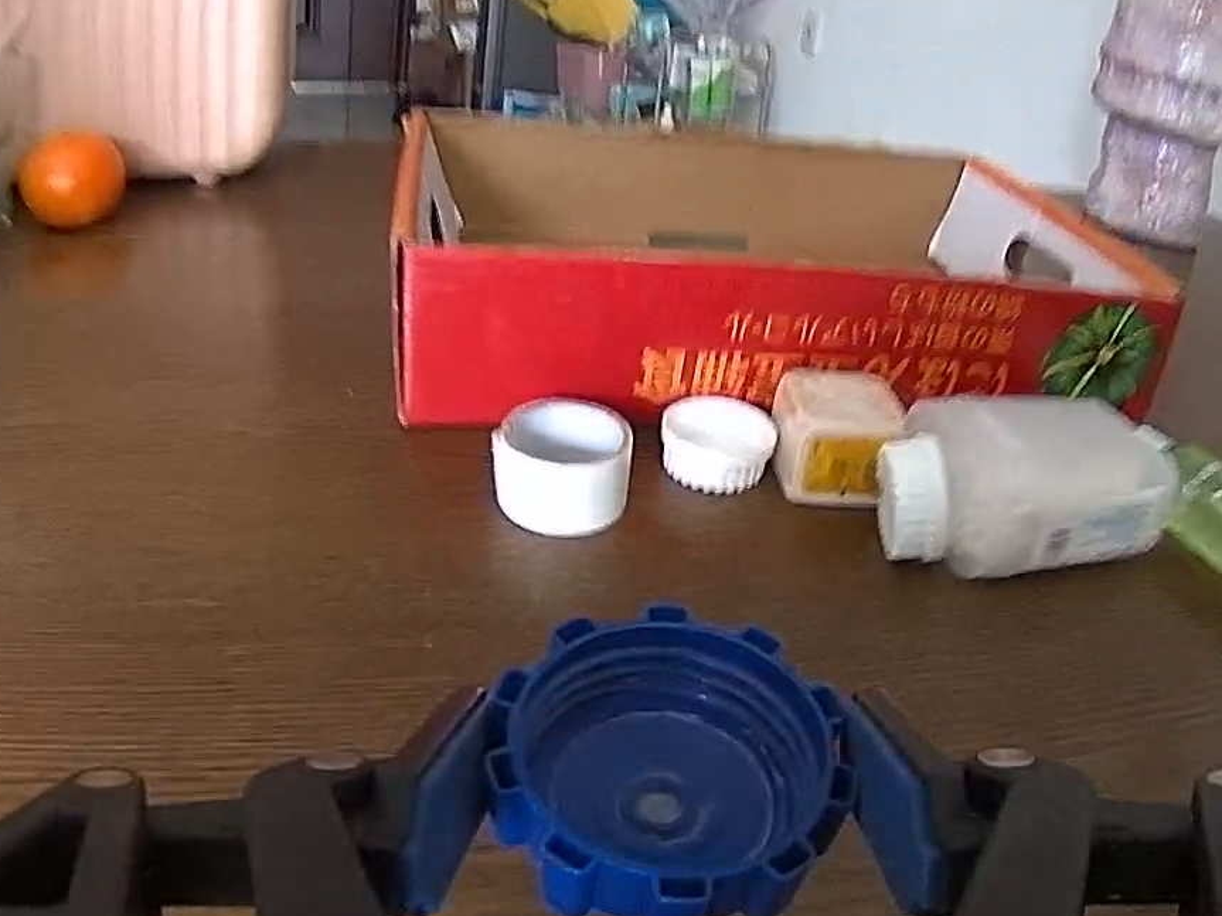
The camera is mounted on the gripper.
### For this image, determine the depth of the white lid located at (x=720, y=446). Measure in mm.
372 millimetres

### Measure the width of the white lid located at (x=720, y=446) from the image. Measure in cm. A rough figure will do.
4 centimetres

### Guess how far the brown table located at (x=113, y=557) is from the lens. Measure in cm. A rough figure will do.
29 centimetres

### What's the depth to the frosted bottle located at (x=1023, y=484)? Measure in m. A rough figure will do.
0.32 metres

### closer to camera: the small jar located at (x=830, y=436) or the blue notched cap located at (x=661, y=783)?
the blue notched cap

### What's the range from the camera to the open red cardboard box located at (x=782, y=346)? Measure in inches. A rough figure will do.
15 inches

